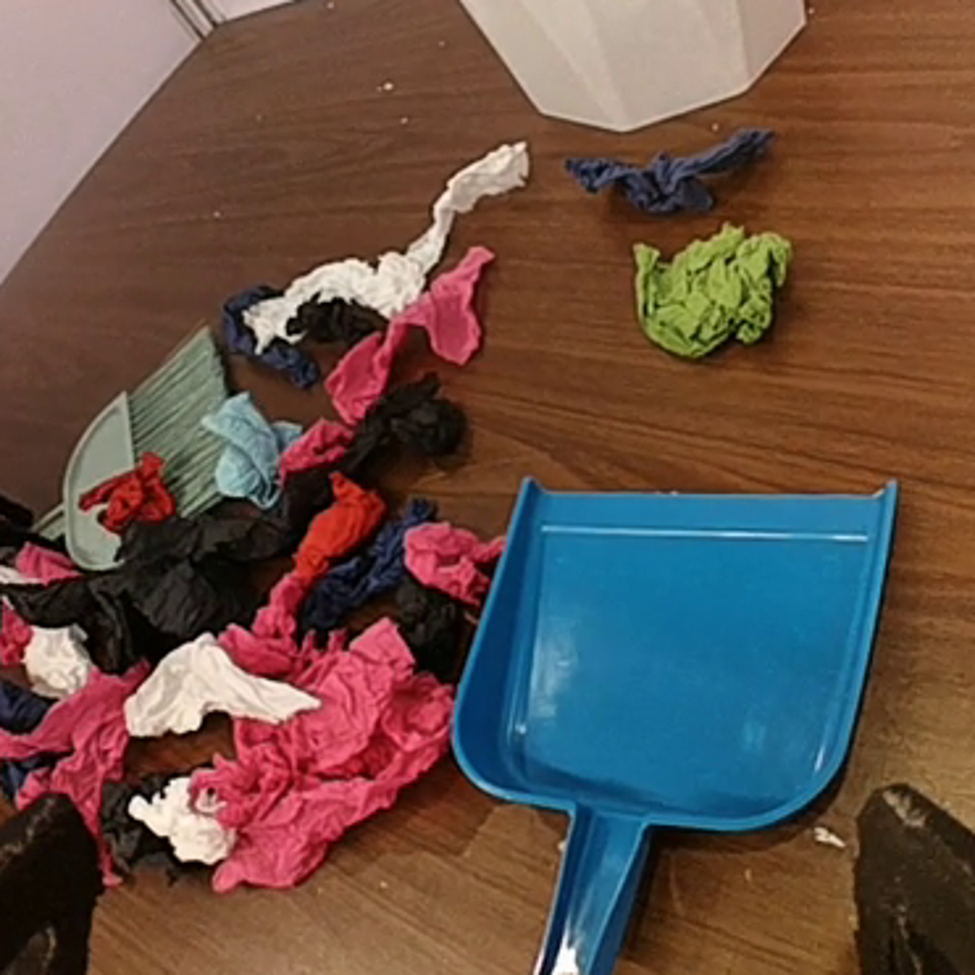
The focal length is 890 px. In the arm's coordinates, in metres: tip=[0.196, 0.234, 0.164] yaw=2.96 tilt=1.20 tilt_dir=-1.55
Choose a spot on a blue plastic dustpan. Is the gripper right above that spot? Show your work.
Blue plastic dustpan: at (668, 663)
Where the gripper would land: (751, 944)
Gap right in the picture ~ -0.013 m
Gap up in the picture ~ 0.087 m
Picture right, in the arm's axes = (cos(yaw), sin(yaw)) = (cos(2.96), sin(2.96)) = (-0.984, 0.181)
Picture up, in the arm's axes = (-sin(yaw), cos(yaw)) = (-0.181, -0.984)
Move = gap right * picture right + gap up * picture up = -0.013 * (-0.984, 0.181) + 0.087 * (-0.181, -0.984) = (-0.003, -0.088) m
New position = tip + move = (0.196, 0.234) + (-0.003, -0.088) = (0.193, 0.146) m
Distance to move = sqrt((-0.003)**2 + (-0.088)**2) = 0.088 m
Lined up (within 0.02 m)? 0.088 >= 0.02, so no
